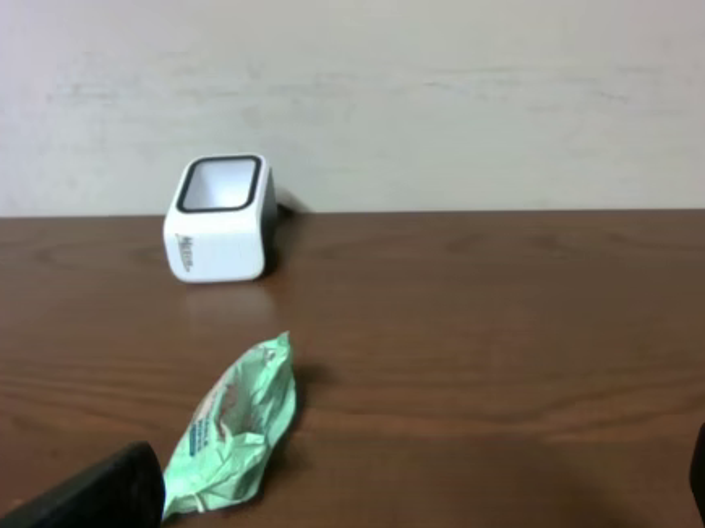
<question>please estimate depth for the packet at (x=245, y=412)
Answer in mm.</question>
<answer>~290 millimetres</answer>
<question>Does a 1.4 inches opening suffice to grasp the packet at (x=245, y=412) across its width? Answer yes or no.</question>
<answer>no</answer>
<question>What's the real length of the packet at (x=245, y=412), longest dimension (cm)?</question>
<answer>~10.9 centimetres</answer>
